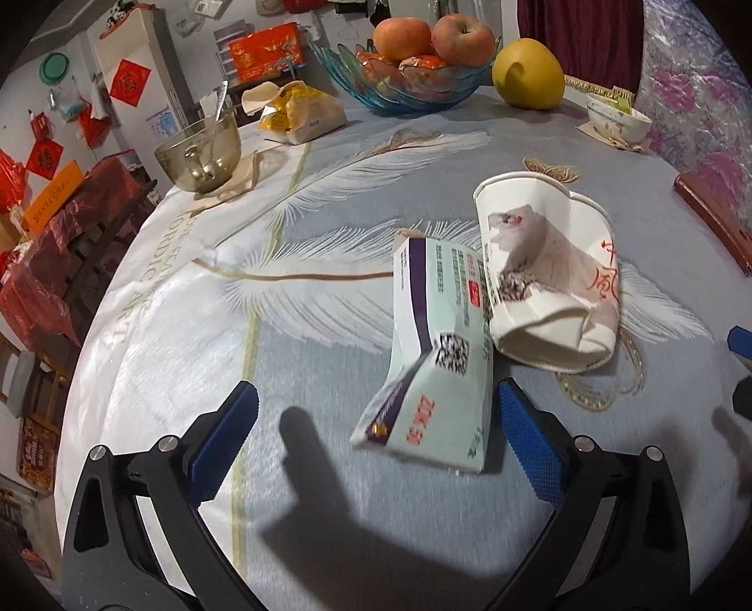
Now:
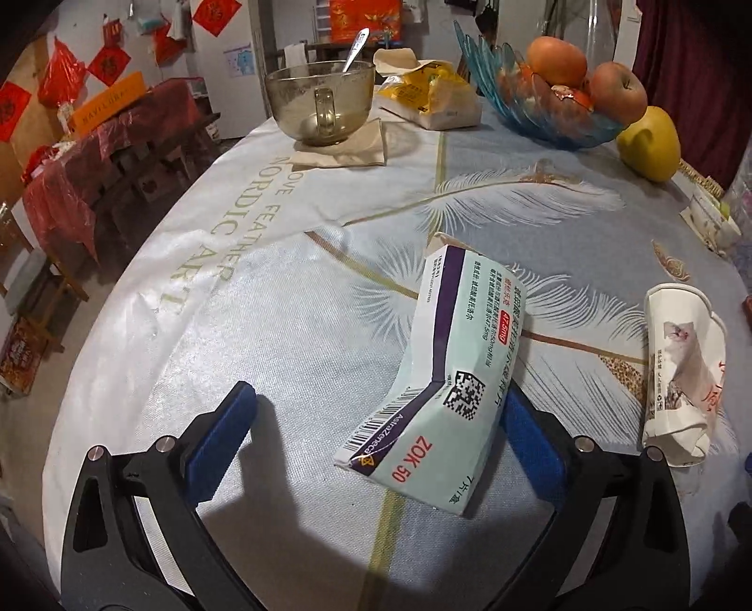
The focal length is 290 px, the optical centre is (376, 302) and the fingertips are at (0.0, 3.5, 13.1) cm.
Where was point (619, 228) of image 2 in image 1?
[482, 160]
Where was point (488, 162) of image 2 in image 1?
[343, 153]
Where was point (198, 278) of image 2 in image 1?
[133, 313]
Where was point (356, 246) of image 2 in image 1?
[222, 258]
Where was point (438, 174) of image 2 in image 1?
[293, 180]
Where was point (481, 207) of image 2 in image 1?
[318, 194]
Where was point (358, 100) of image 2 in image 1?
[230, 143]
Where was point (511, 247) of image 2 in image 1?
[344, 215]
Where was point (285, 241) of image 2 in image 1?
[181, 270]
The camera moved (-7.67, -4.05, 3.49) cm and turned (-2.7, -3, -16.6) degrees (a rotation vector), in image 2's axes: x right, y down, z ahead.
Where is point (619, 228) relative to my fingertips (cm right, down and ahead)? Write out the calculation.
Same point in image 1: (482, 160)
Lens distortion: too large to triangulate
Depth by eye ≈ 18.4 cm
Right of the camera ≈ 21.7 cm
Down from the camera ≈ -6.7 cm
From the fingertips = (right, down, depth) - fingertips = (21.7, -6.7, 18.4) - (0.0, 3.5, 13.1) = (21.7, -10.2, 5.3) cm
If I closed now, would that point be between the fingertips? no
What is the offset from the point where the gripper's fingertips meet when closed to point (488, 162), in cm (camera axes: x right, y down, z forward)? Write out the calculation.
Same point in image 1: (343, 153)
Lens distortion: too large to triangulate
Depth by eye ≈ 22.9 cm
Right of the camera ≈ 10.3 cm
Down from the camera ≈ -12.8 cm
From the fingertips = (right, down, depth) - fingertips = (10.3, -12.8, 22.9) - (0.0, 3.5, 13.1) = (10.3, -16.3, 9.8) cm
If I closed now, would that point be between the fingertips? no
